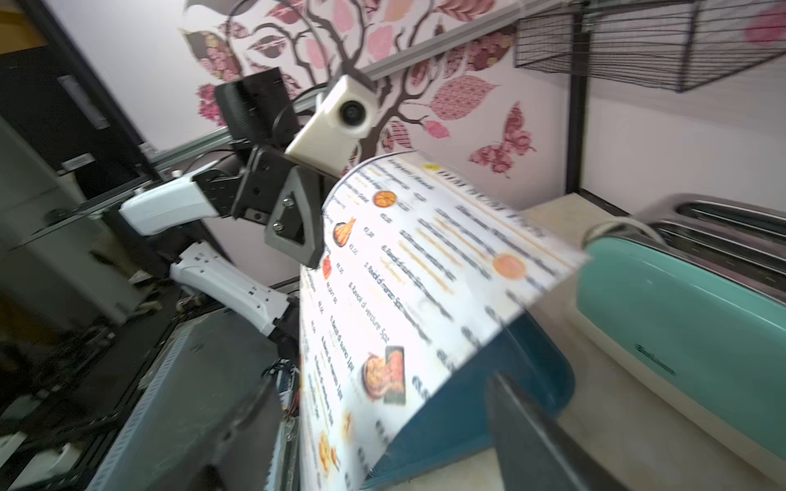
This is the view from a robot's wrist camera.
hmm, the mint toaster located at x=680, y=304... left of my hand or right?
I'd say right.
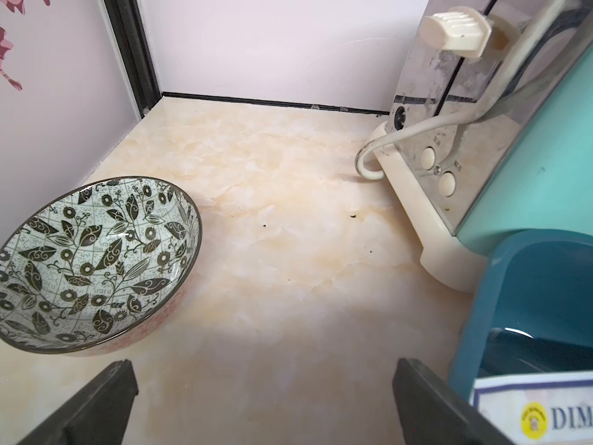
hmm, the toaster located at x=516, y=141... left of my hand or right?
I'd say right.
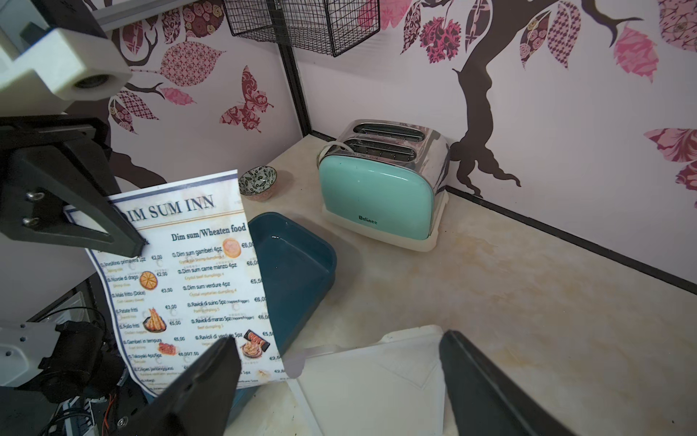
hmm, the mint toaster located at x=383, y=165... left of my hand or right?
I'd say right.
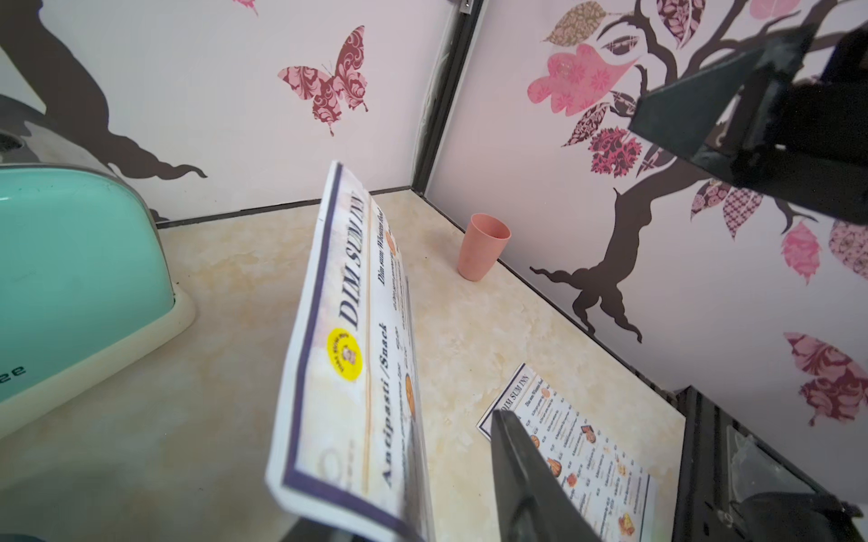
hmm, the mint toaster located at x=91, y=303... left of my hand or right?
I'd say left.
